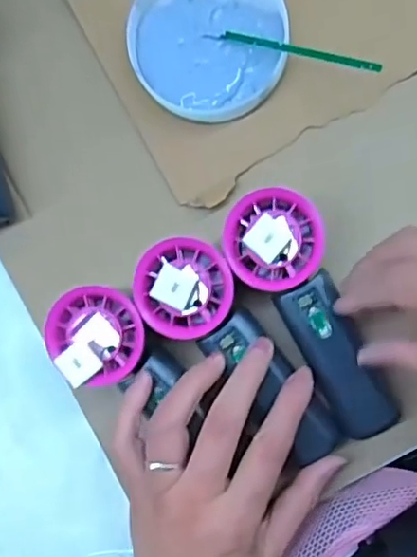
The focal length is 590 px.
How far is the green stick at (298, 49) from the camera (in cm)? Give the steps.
Opposite edges: (221, 35), (382, 69)
Actual size ≈ 10.1 cm
Apparent size = √((382 - 221)² + (69 - 35)²) = 165 px
Depth = focal length × actual size / apparent size = 590 × 10.1 / 165 = 36.1 cm
